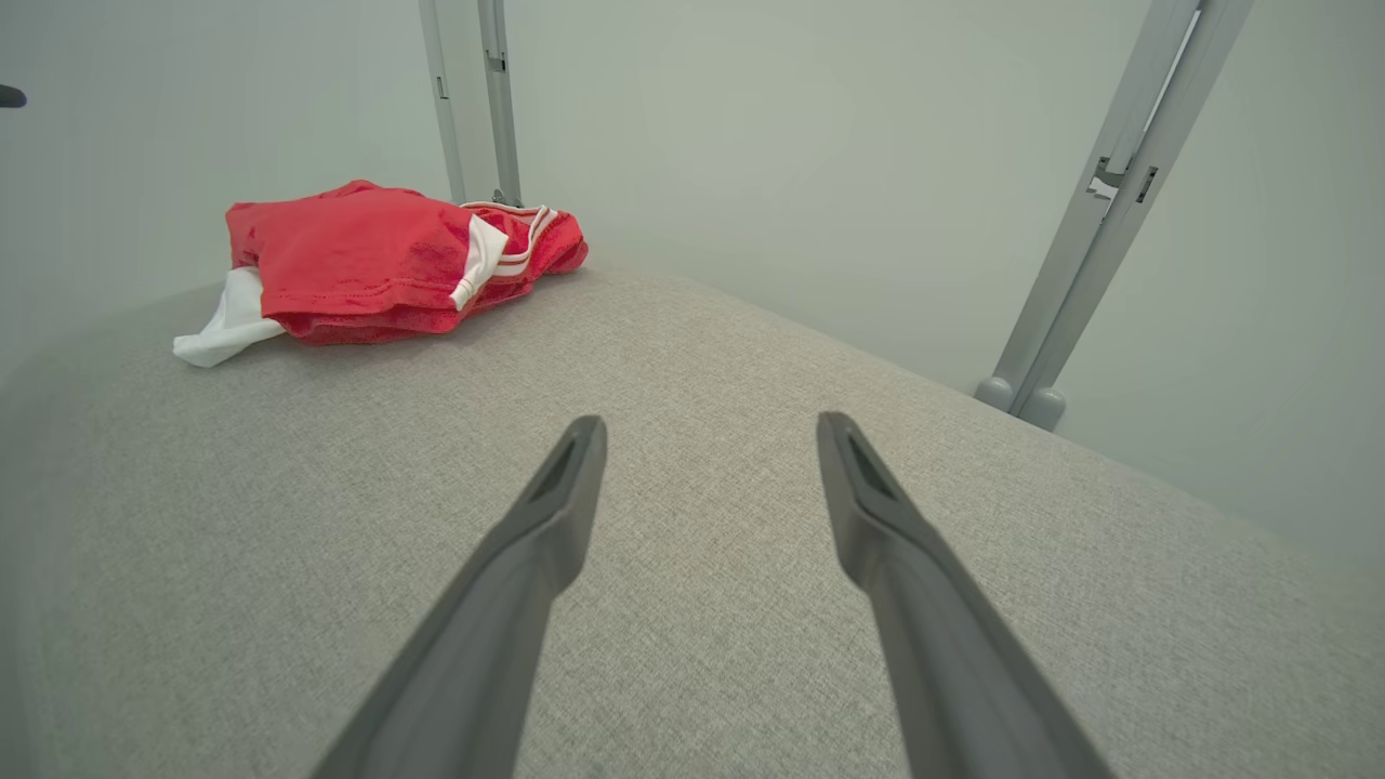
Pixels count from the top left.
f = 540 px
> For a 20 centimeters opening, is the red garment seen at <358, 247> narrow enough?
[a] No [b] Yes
[b]
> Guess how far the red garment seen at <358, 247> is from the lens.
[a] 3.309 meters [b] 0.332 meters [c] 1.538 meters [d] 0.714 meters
[b]
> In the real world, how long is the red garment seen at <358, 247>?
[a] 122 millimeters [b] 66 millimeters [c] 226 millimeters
[c]
